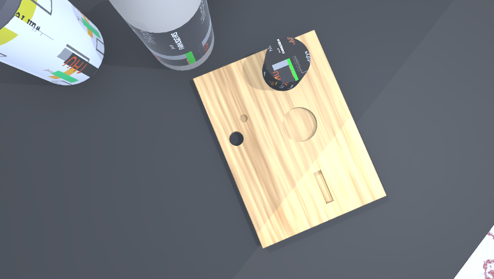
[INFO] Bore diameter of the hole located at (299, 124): 3.1 cm
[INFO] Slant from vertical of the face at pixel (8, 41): 0°
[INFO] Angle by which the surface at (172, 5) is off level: 62°
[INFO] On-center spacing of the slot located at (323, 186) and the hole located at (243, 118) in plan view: 9.3 cm
